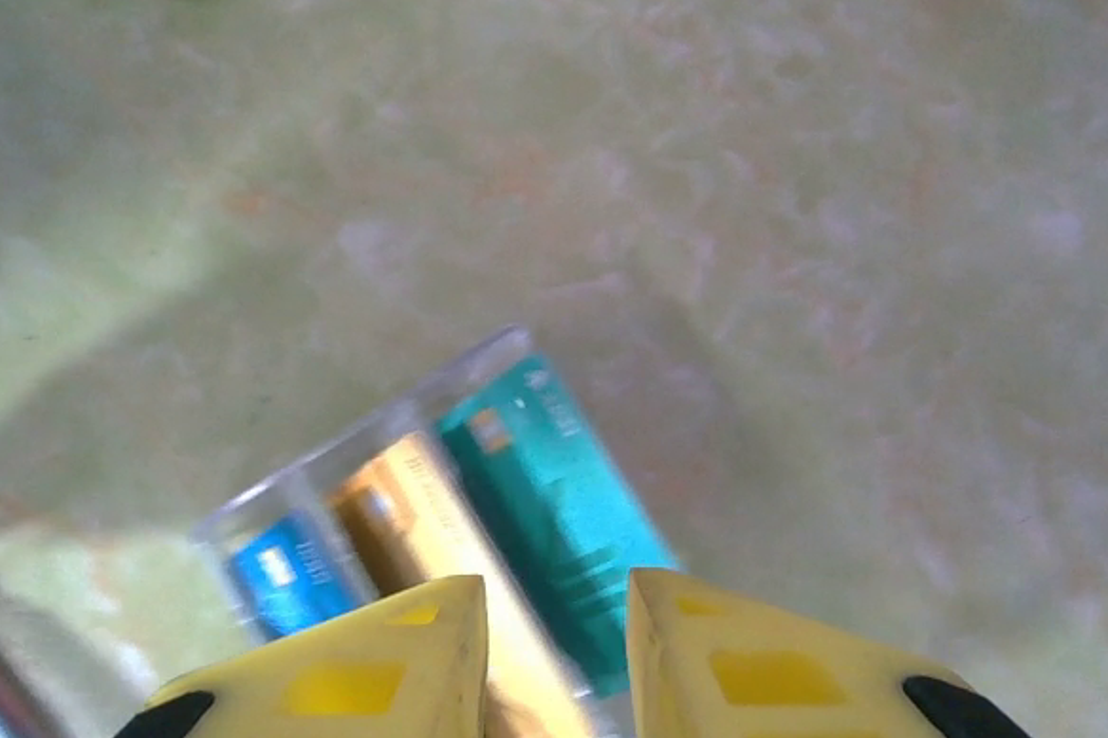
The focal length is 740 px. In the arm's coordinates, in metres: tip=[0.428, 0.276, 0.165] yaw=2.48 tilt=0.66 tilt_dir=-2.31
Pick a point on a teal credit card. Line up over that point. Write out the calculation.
Teal credit card: at (545, 486)
Where the gripper would land: (533, 544)
Error right in the picture ≈ 0.003 m
Error up in the picture ≈ 0.015 m
Picture right, in the arm's axes = (cos(yaw), sin(yaw)) = (cos(2.48), sin(2.48)) = (-0.789, 0.614)
Picture up, in the arm's axes = (-sin(yaw), cos(yaw)) = (-0.614, -0.789)
Move = error right · picture right + error up · picture up = 0.003 · (-0.789, 0.614) + 0.015 · (-0.614, -0.789) = (-0.012, -0.010) m
New position = tip + move = (0.428, 0.276) + (-0.012, -0.010) = (0.416, 0.266) m
Length of the move = √((-0.012)² + (-0.010)²) = 0.016 m
Lined up before moving (within 0.02 m)? 0.016 < 0.02, so yes
